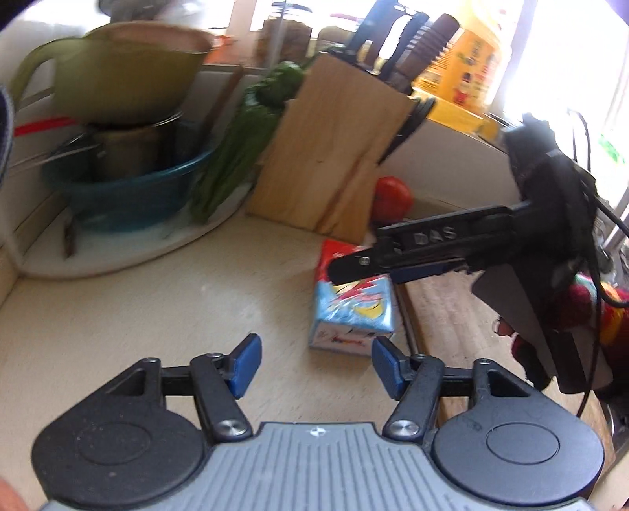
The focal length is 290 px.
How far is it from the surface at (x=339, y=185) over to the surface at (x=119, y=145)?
Close to 247 mm.
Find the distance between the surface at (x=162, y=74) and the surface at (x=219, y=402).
Looks like 269 mm.
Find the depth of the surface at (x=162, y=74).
Maybe 192 mm.
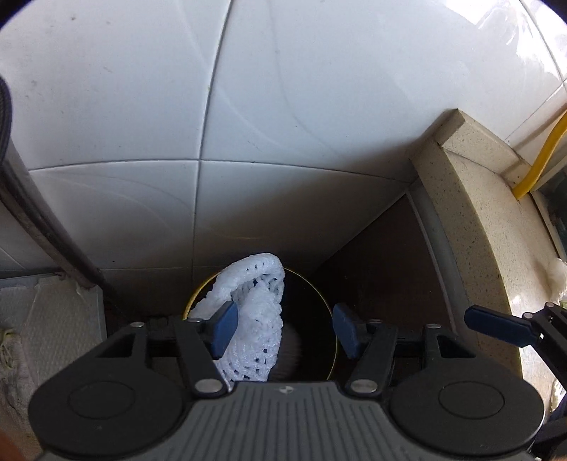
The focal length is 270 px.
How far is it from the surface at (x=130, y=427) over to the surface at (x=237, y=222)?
Close to 263 mm.
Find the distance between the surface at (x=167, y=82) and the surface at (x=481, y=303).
Looks like 276 mm.
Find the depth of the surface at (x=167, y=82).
Maybe 128 mm.
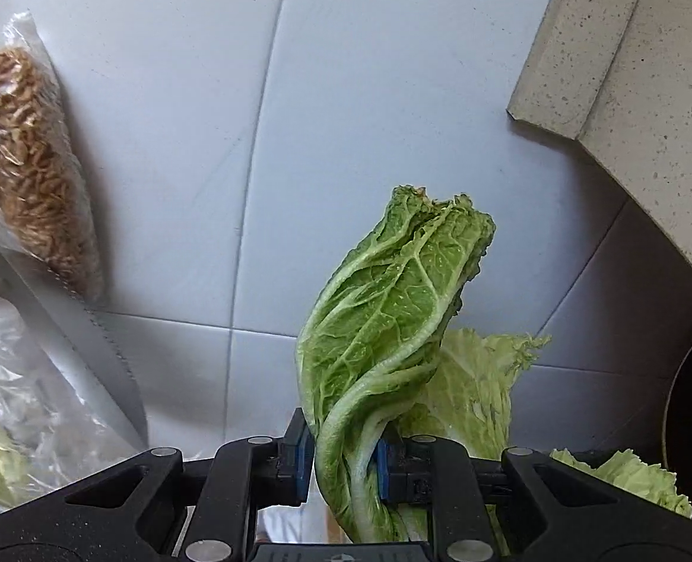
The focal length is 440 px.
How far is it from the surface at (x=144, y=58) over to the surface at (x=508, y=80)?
Close to 189 mm.
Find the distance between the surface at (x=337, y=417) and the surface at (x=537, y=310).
Looks like 271 mm.
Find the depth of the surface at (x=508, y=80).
Maybe 209 mm.
